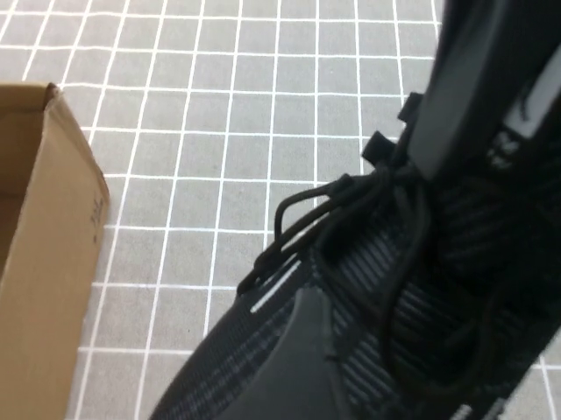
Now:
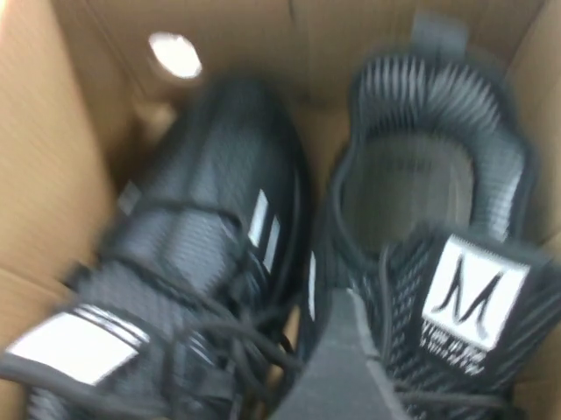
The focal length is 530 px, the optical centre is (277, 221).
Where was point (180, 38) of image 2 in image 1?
out of view
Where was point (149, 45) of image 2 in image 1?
out of view
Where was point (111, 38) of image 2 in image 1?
out of view
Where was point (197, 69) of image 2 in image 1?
out of view
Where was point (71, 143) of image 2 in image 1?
out of view
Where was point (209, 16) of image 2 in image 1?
out of view
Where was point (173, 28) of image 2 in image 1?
out of view
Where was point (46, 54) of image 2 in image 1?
out of view
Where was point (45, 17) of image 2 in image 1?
out of view
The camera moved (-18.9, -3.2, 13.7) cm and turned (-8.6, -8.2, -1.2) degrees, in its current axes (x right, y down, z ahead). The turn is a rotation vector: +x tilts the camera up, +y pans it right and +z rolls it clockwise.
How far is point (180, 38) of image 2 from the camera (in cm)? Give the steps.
Same point in image 1: out of view, so can't triangulate
Estimated depth ≈ 27.3 cm
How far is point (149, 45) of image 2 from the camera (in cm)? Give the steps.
Same point in image 1: out of view, so can't triangulate
Estimated depth ≈ 28.2 cm
